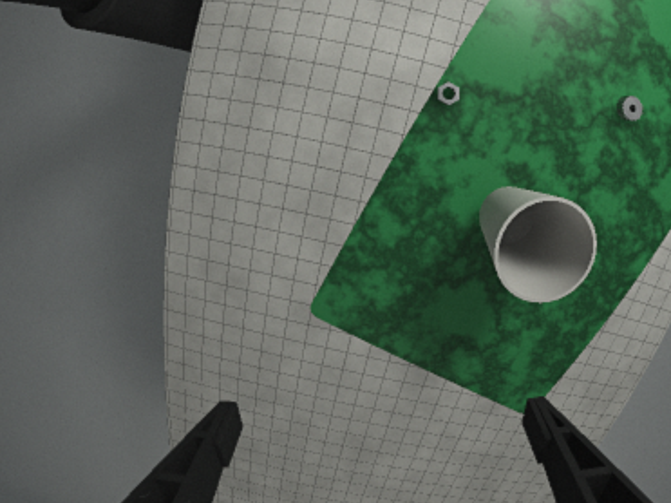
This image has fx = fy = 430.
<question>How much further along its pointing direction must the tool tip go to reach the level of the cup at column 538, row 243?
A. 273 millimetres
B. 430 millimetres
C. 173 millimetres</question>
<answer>A</answer>
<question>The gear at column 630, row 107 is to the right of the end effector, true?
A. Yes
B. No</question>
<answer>A</answer>
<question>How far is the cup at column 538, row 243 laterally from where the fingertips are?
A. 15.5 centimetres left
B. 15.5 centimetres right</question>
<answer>B</answer>
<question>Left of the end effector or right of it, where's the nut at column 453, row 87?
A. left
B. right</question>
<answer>B</answer>
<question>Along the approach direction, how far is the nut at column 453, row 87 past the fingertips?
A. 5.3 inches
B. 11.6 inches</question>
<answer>B</answer>
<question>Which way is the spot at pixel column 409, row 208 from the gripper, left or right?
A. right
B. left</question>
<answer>A</answer>
